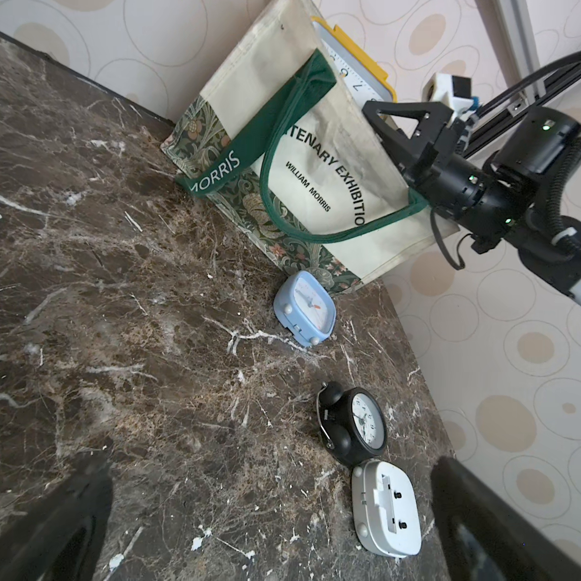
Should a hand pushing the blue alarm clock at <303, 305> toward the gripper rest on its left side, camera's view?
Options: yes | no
no
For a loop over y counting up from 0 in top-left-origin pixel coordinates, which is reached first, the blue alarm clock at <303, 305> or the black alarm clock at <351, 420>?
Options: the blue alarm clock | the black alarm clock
the blue alarm clock
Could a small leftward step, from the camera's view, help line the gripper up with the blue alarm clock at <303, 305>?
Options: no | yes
no
